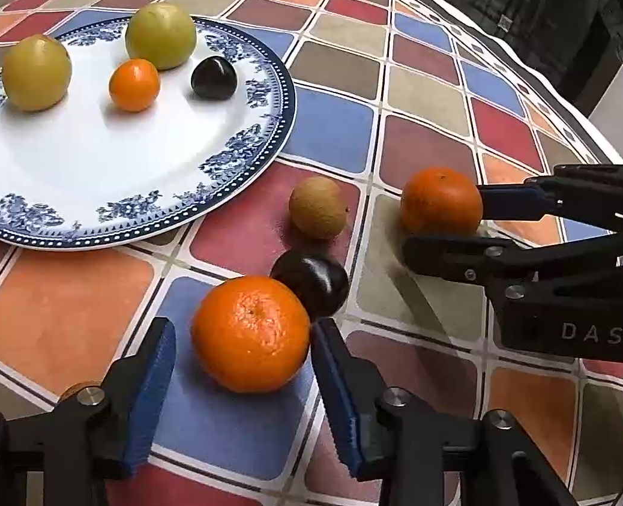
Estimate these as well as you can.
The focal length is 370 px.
the spot at (219, 42) ↔ the spot at (34, 92) distance (centimetres) = 13.3
the spot at (45, 382) depth value (centimetres) = 11.0
camera-to-spot at (384, 93) distance (centimetres) = 24.7
the spot at (220, 262) z-depth (centimetres) = 15.4
